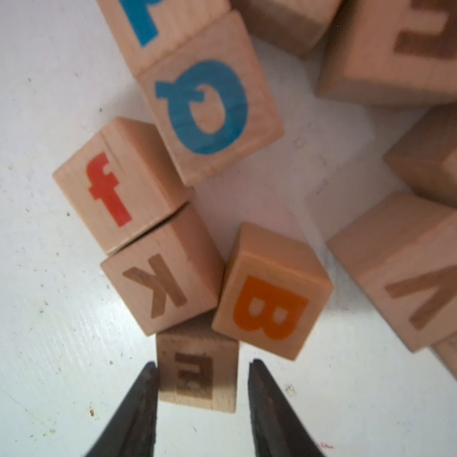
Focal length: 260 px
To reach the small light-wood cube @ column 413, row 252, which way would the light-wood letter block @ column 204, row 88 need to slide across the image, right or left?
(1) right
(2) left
1
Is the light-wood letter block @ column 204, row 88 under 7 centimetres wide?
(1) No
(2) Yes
2
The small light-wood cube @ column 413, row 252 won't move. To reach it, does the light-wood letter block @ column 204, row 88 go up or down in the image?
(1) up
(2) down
2
